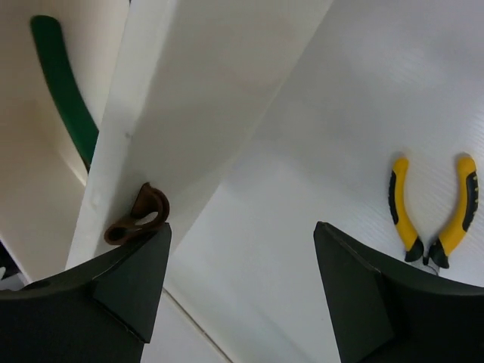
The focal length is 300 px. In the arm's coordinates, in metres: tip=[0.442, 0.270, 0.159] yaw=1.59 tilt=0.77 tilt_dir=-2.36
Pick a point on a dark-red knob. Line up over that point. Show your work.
Dark-red knob: pixel (140, 215)
Where the gripper would land: (342, 160)
Error right in the image ≈ -0.028 m
Error up in the image ≈ 0.015 m (measured parallel to the ground, though from here the point appears below the landing spot)
Image right, in the arm's axes = (cos(yaw), sin(yaw)) = (cos(1.59), sin(1.59)) = (-0.019, 1.000)
Image up, in the arm's axes = (-sin(yaw), cos(yaw)) = (-1.000, -0.019)
Move = error right × image right + error up × image up = -0.028 × (-0.019, 1.000) + 0.015 × (-1.000, -0.019) = (-0.014, -0.028) m
New position = tip + move = (0.442, 0.270) + (-0.014, -0.028) = (0.428, 0.242) m
Length of the move = √((-0.014)² + (-0.028)²) = 0.031 m
Lined up already (within 0.02 m)? 0.031 ≥ 0.02, so no
